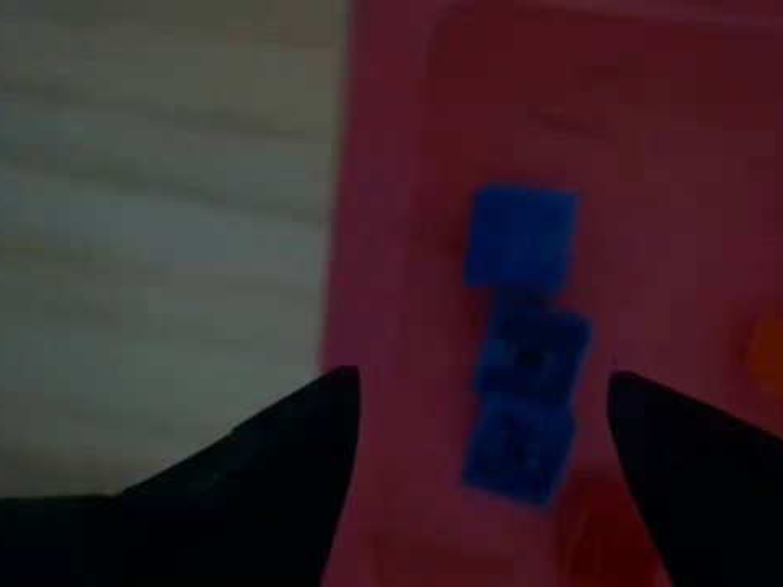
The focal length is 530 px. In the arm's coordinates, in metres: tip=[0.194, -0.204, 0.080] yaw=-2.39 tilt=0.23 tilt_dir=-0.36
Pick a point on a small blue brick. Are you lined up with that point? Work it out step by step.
Small blue brick: at (521, 235)
Spot straight below the gripper: (493, 323)
Gap right in the image ≈ 0.008 m
Gap up in the image ≈ 0.028 m
Image right, in the arm's axes = (cos(yaw), sin(yaw)) = (cos(-2.39), sin(-2.39)) = (-0.731, -0.683)
Image up, in the arm's axes = (-sin(yaw), cos(yaw)) = (0.683, -0.731)
Move = gap right * image right + gap up * image up = 0.008 * (-0.731, -0.683) + 0.028 * (0.683, -0.731) = (0.013, -0.026) m
New position = tip + move = (0.194, -0.204) + (0.013, -0.026) = (0.207, -0.230) m
Distance to move = sqrt(0.013^2 + (-0.026)^2) = 0.029 m
Lined up (within 0.02 m)? 0.029 >= 0.02, so no
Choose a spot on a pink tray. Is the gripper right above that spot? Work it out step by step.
Pink tray: at (723, 121)
Spot straight below the gripper: (493, 323)
Gap right in the image ≈ 0.076 m
Gap up in the image ≈ 0.066 m
Image right, in the arm's axes = (cos(yaw), sin(yaw)) = (cos(-2.39), sin(-2.39)) = (-0.731, -0.683)
Image up, in the arm's axes = (-sin(yaw), cos(yaw)) = (0.683, -0.731)
Move = gap right * image right + gap up * image up = 0.076 * (-0.731, -0.683) + 0.066 * (0.683, -0.731) = (-0.010, -0.100) m
New position = tip + move = (0.194, -0.204) + (-0.010, -0.100) = (0.184, -0.304) m
Distance to move = sqrt((-0.010)^2 + (-0.100)^2) = 0.100 m
Lined up (within 0.02 m)? 0.100 >= 0.02, so no
